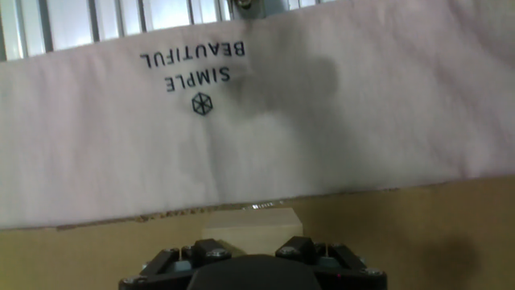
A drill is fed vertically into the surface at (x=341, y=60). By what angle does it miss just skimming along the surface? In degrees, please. 90
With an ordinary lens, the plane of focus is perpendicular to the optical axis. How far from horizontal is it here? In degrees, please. 1
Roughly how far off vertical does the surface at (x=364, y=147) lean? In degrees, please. 89
